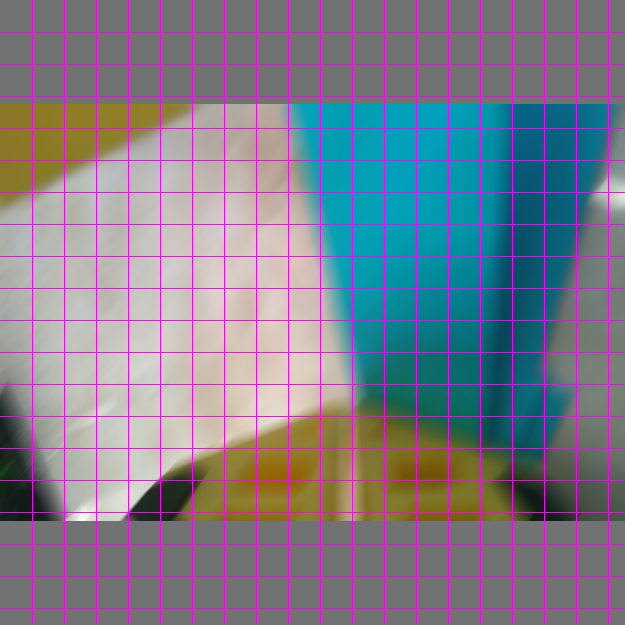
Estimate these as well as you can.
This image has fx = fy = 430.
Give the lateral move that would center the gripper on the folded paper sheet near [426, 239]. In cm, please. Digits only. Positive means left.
-1.3
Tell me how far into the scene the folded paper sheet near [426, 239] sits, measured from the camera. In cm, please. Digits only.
7.8
